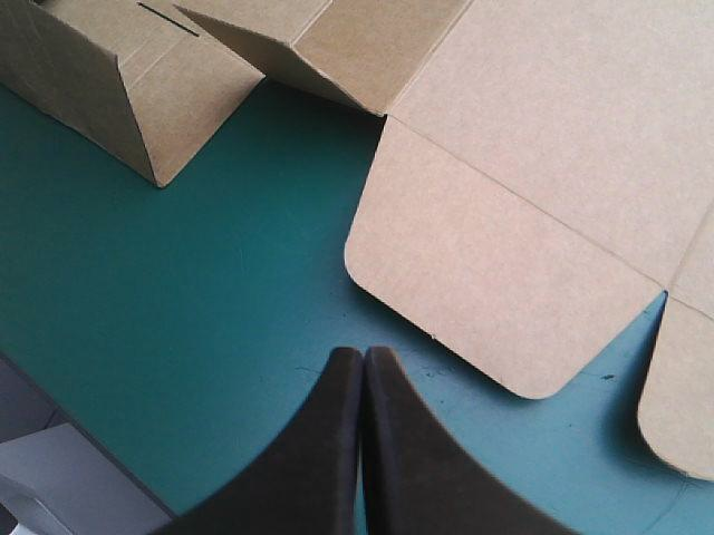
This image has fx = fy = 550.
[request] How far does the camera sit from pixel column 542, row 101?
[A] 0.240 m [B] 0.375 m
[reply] A
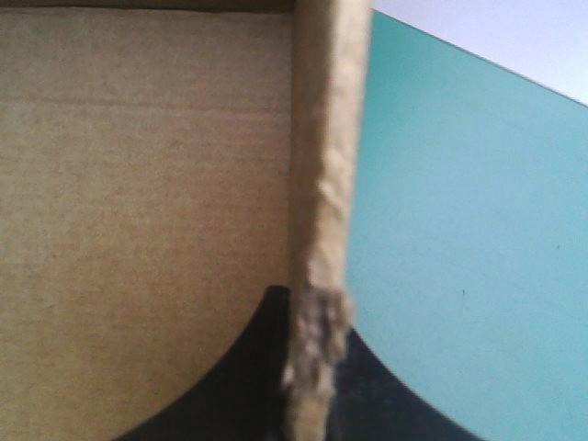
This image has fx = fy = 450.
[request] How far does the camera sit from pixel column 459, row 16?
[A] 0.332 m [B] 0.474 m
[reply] B
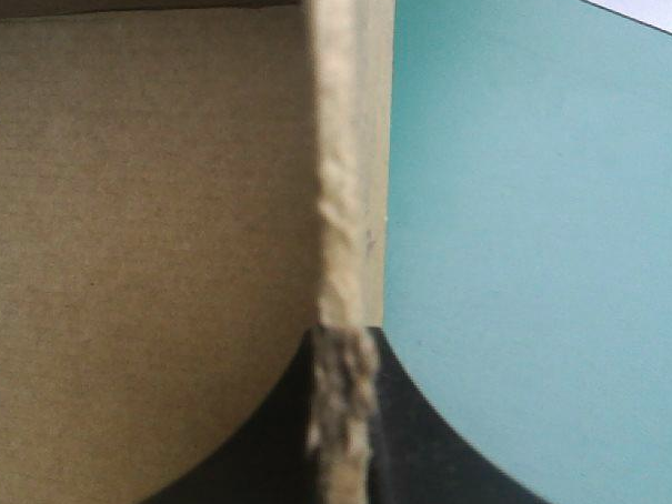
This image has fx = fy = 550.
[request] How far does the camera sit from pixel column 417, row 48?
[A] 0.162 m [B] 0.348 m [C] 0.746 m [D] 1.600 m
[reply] B
